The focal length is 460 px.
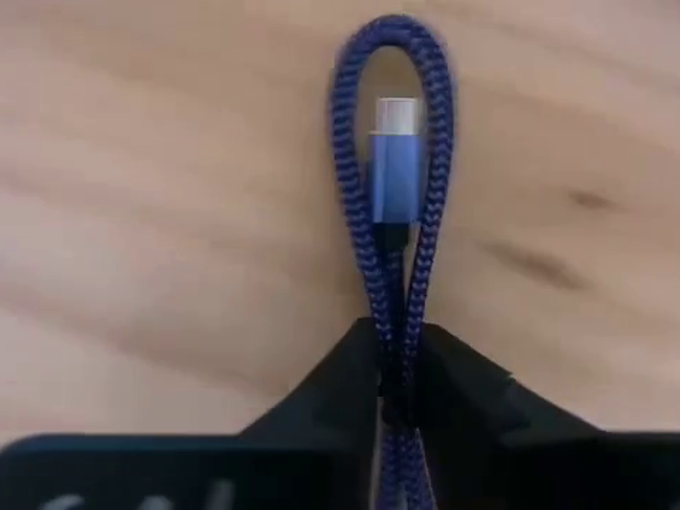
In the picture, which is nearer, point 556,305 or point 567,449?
point 567,449

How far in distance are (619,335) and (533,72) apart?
0.061 m

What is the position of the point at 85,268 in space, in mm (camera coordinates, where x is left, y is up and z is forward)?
(56, -3, 102)

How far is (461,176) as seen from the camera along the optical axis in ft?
0.322

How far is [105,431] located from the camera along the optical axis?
0.106 meters

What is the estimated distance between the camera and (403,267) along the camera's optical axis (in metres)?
0.091

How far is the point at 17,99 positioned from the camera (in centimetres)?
9.8

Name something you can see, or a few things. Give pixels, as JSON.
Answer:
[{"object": "blue USB-C cable", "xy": [394, 214]}]

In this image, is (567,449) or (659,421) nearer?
(567,449)

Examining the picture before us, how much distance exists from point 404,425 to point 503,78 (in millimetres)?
75

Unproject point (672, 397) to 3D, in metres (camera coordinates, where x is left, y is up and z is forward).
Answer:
(-0.077, -0.033, 0.102)

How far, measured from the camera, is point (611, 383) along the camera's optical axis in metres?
0.102

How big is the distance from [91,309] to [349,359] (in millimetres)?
61

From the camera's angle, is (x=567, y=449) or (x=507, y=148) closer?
(x=567, y=449)

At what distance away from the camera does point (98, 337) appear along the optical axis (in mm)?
104

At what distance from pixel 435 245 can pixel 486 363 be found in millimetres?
24

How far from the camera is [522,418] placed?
62 mm

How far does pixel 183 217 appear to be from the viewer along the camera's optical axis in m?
0.100
